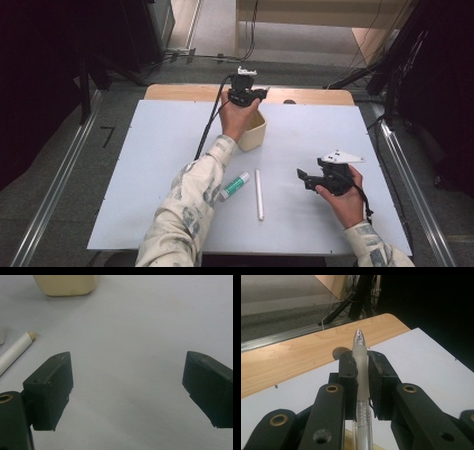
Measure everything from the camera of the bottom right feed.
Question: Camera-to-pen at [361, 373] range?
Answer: 99 mm

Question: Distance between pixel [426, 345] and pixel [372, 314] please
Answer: 1113 mm

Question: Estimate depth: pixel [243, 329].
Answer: 1106 mm

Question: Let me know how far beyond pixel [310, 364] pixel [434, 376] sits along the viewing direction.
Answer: 53 mm

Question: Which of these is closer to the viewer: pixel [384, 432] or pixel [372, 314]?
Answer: pixel [384, 432]

